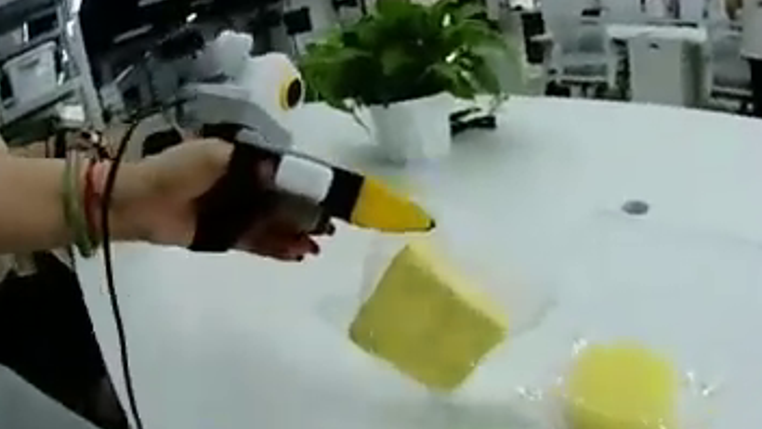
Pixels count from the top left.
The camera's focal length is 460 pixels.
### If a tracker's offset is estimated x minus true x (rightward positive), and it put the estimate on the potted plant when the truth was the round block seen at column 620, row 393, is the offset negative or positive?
negative

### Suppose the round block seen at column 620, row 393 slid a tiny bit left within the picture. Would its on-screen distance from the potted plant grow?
no

